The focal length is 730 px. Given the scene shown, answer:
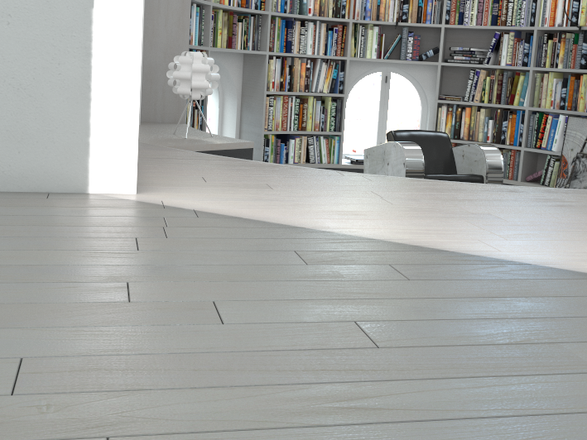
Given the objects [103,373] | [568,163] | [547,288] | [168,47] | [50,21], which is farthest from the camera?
[568,163]

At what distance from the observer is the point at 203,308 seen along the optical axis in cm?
145

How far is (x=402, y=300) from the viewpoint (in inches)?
62.7

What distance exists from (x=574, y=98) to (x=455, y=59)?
1.25 m

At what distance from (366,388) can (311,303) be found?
1.30 ft

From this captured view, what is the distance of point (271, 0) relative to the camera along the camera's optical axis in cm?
686

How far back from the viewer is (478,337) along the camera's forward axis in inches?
55.3

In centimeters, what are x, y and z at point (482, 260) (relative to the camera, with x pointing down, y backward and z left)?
(11, -197, -50)

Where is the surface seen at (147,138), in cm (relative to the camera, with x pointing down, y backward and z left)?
(-48, -428, 86)

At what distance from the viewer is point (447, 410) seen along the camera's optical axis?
1.10 m

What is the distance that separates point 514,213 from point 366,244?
851mm

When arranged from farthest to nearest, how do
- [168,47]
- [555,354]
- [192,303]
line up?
[168,47] → [192,303] → [555,354]

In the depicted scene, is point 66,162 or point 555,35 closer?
point 66,162

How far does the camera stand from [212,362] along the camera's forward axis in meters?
1.20

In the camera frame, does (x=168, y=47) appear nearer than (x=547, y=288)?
No

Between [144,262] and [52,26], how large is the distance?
1078 mm

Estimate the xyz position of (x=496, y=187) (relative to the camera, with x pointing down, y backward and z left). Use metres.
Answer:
(-0.15, -3.27, -0.89)

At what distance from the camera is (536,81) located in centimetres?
704

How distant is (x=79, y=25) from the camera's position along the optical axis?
94.2 inches

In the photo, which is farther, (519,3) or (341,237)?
(519,3)

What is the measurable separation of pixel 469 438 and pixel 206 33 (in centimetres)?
558

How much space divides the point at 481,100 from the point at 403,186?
460cm

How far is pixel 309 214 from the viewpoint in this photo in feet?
7.92
